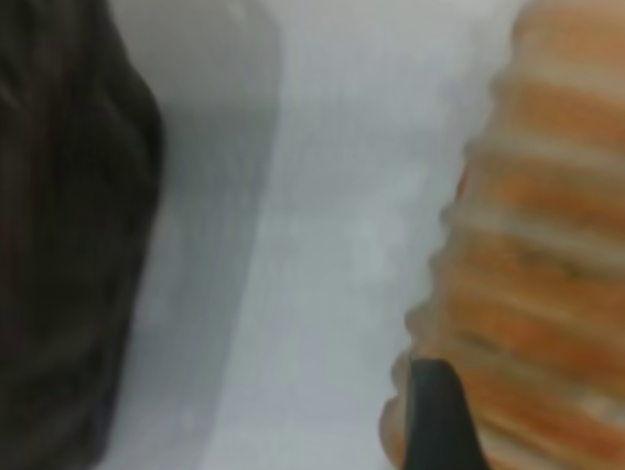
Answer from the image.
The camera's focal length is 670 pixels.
The spot at (293, 455) lies at roughly 7.8 in from the camera.
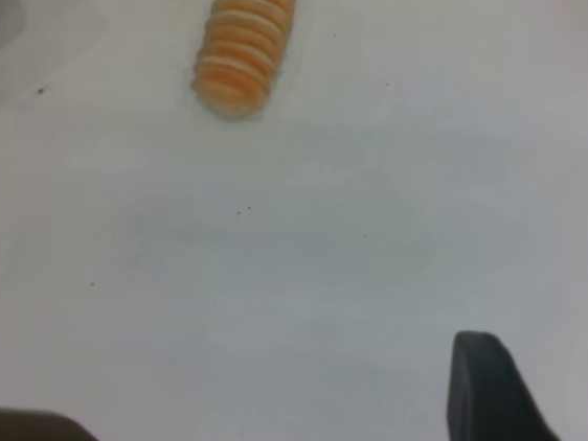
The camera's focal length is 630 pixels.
The bread at pixel (244, 39) lies at roughly 19.0 in from the camera.
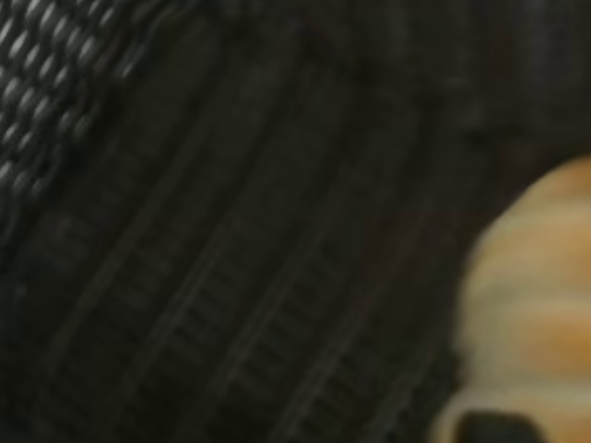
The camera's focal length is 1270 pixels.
The spot at (518, 176) lies at roughly 13.3 in from the camera.
